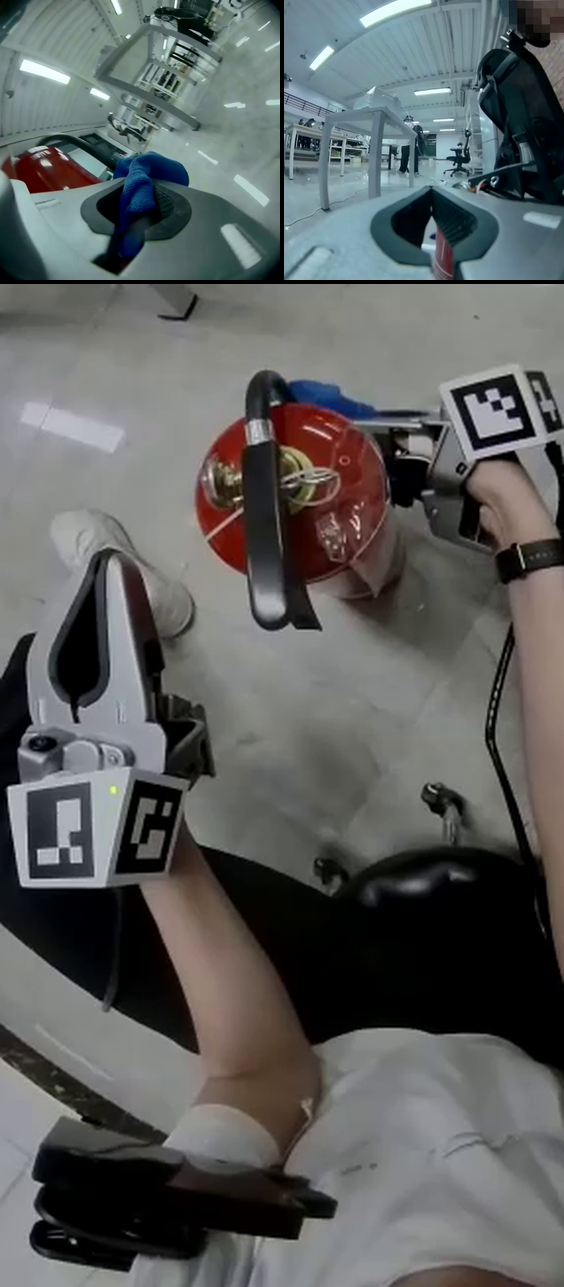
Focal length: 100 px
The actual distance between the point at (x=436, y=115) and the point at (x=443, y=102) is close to 2.2 feet.
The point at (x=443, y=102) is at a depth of 14.1 feet.
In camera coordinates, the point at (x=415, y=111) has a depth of 15.6 feet.
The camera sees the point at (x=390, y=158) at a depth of 9.7 feet.
